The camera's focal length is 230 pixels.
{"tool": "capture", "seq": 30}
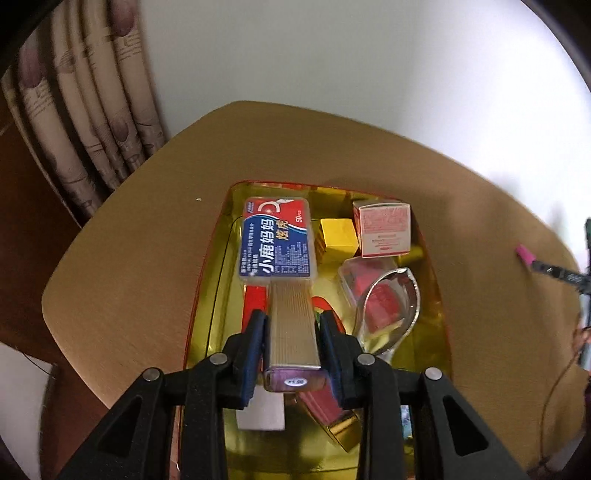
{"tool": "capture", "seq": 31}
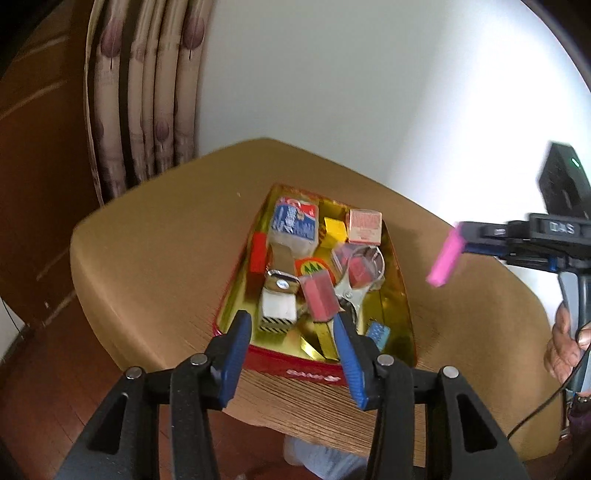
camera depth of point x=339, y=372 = 16.0cm
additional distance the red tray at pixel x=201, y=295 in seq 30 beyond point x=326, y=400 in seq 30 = 4.6cm
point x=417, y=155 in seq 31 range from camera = 49.6cm
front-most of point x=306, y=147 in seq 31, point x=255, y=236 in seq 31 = point x=255, y=236 in seq 31
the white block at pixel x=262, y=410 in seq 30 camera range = 12.0cm
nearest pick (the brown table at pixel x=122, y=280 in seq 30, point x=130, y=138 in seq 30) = the brown table at pixel x=122, y=280 in seq 30
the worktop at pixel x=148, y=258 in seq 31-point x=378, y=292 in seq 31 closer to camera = the worktop at pixel x=148, y=258 in seq 31
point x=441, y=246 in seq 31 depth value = 44.1cm
